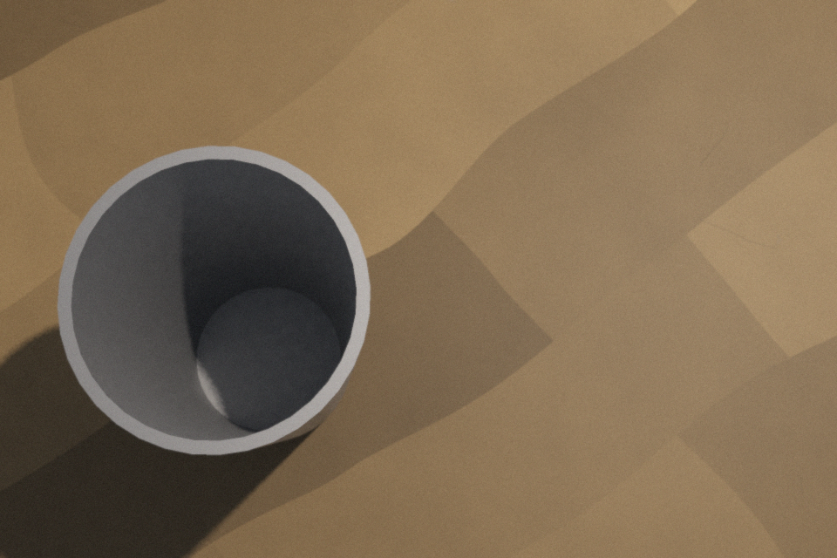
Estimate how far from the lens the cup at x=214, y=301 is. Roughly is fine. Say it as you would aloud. Forty-two centimetres.
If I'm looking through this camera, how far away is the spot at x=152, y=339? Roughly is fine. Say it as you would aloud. Thirty-eight centimetres.
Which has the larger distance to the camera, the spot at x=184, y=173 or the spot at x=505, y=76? The spot at x=505, y=76.
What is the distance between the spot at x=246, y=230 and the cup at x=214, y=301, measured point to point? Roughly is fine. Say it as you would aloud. Five centimetres.
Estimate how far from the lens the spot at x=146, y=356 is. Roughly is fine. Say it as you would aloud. Thirty-seven centimetres.
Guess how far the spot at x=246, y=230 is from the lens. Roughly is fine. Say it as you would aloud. Thirty-eight centimetres.
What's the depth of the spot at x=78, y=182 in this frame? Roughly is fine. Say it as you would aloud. Forty-four centimetres.
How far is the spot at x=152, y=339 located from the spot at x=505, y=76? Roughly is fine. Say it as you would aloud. Fourteen centimetres.
